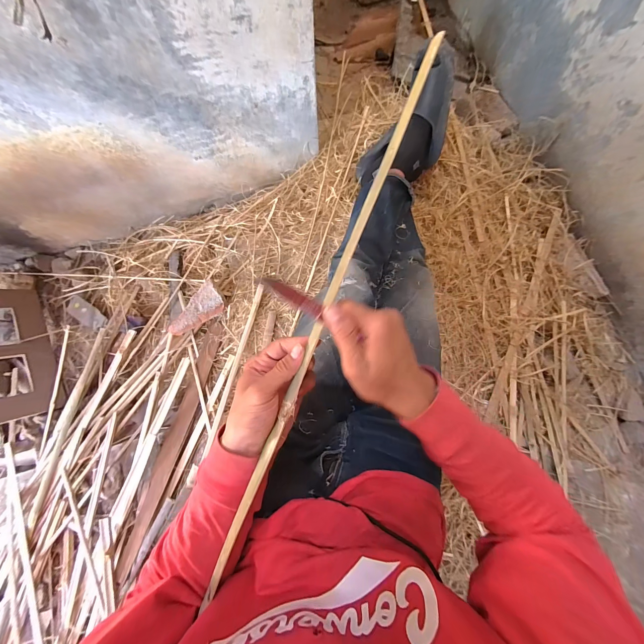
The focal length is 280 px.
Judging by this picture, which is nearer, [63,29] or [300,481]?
[300,481]

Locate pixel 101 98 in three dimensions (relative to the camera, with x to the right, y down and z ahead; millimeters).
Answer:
(-452, -458, 578)

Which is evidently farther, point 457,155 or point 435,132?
point 457,155

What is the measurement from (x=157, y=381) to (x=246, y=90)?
771 mm

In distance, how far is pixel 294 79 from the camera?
0.649 m

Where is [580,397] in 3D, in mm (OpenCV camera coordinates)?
(705, 205, 771)

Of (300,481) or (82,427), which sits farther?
(82,427)

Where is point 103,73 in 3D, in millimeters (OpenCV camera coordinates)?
(-421, -479, 544)

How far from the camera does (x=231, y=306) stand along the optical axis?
854mm

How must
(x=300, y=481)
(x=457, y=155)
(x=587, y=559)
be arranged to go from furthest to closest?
1. (x=457, y=155)
2. (x=300, y=481)
3. (x=587, y=559)

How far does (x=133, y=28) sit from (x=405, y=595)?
92.2 centimetres

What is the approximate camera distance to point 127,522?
2.364ft

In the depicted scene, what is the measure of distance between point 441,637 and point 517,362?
683 mm

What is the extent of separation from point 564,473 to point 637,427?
25.0cm

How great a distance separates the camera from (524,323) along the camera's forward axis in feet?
2.533

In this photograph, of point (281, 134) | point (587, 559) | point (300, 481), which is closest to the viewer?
point (587, 559)

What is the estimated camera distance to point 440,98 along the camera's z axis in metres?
0.724

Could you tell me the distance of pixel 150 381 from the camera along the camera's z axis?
82.8cm

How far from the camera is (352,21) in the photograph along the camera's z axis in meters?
1.106

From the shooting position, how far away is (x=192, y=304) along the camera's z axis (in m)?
0.826

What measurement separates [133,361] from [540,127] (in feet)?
4.782

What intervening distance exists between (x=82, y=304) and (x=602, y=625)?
1231 mm

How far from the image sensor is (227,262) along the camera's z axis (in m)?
0.890
